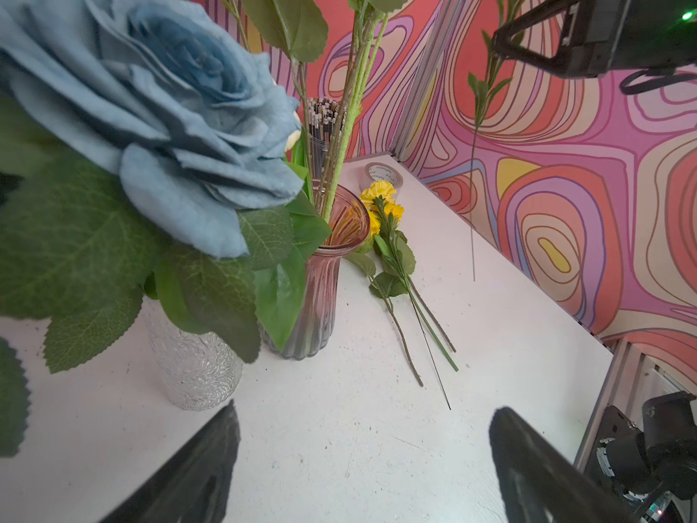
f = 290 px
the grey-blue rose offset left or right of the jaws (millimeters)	left by 57
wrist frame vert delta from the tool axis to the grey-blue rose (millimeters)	up by 93
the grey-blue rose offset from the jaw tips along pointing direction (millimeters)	21
